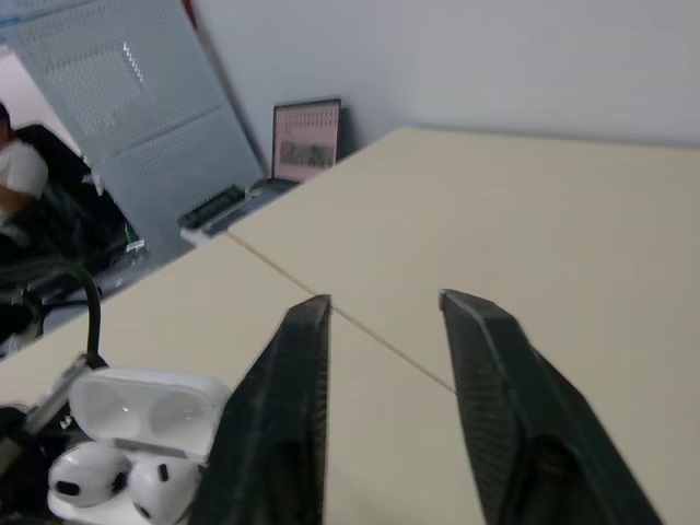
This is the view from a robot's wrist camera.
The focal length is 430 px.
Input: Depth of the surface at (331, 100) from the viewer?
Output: 92.5 cm.
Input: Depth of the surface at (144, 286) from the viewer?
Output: 60.6 cm.
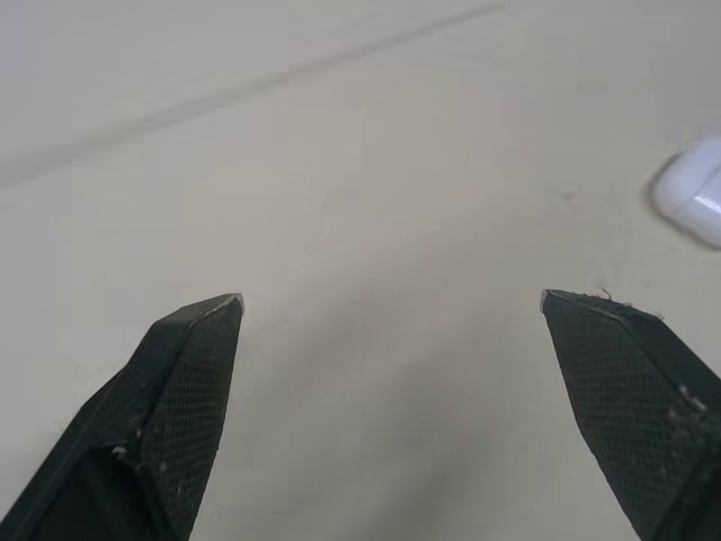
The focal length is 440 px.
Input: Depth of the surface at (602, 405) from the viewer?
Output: 7.7 cm.
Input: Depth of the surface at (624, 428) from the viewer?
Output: 7.0 cm.
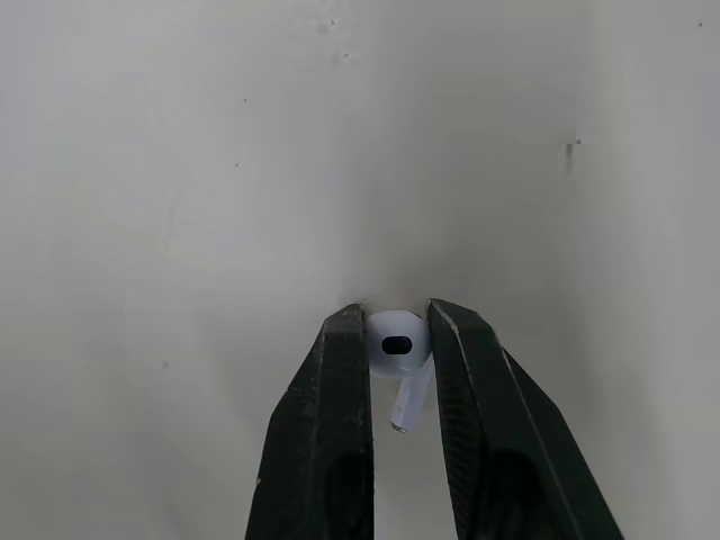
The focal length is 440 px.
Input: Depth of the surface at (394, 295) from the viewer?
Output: 11.0 cm.
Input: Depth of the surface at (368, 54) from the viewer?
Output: 9.4 cm.
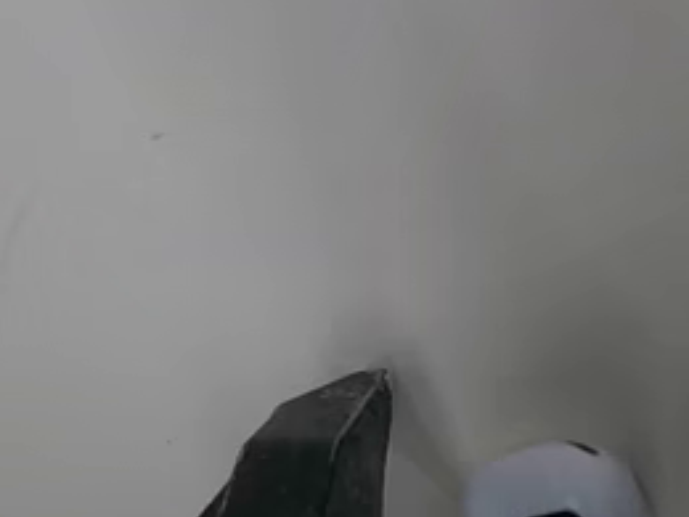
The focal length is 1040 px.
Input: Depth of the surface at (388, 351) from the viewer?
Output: 10.6 cm.
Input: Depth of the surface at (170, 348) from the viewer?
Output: 11.0 cm.
